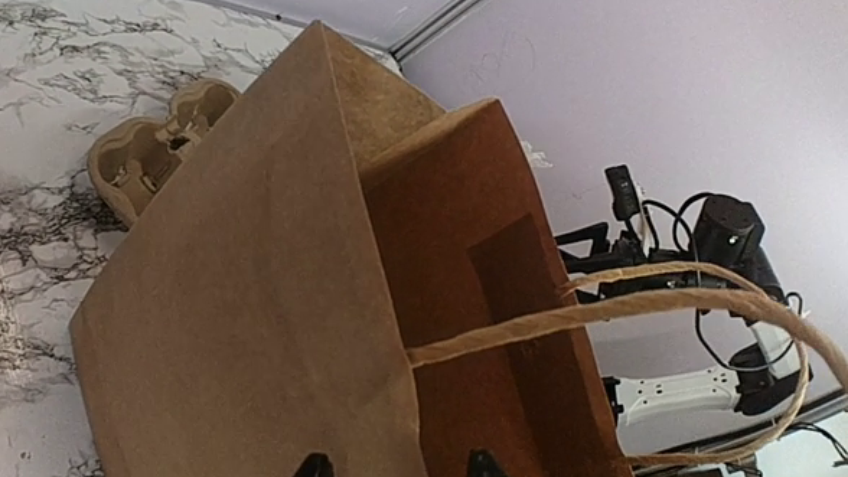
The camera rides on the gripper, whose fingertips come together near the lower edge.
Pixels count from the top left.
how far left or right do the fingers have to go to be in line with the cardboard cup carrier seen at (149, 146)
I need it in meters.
0.224 meters to the left
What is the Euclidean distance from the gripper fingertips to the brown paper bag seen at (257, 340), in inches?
2.4 inches
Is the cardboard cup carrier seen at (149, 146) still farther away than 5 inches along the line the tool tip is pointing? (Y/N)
Y
